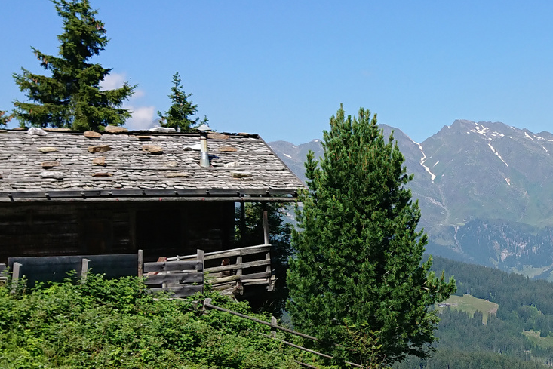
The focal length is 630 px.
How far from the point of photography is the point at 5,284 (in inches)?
711

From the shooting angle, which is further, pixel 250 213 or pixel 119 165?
pixel 250 213

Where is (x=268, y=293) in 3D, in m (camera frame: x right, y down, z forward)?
(-0.24, 4.24, 24.75)

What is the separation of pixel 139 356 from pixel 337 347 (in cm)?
770

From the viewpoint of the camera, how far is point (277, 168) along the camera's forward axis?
2457 cm

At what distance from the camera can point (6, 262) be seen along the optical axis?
64.6 feet

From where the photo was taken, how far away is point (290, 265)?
21901 mm

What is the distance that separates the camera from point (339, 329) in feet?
64.6

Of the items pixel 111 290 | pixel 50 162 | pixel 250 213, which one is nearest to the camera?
pixel 111 290

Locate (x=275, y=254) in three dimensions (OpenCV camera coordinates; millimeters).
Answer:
(59, 3141, 28318)

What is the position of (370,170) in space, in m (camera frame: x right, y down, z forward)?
(3.07, -0.45, 20.29)

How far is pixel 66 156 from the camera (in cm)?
2345

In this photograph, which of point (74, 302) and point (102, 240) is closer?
point (74, 302)

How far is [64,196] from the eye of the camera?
21.1 m

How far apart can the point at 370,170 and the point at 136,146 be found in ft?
31.2

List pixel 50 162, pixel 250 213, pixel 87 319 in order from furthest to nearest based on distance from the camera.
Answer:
1. pixel 250 213
2. pixel 50 162
3. pixel 87 319

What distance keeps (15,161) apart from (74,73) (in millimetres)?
18502

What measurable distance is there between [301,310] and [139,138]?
380 inches

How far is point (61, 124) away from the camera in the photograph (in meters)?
40.2

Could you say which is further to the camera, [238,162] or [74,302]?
[238,162]

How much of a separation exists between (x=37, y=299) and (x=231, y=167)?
31.0 ft

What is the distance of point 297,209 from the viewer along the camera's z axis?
22.3m

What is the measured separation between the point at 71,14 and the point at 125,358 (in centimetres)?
3103
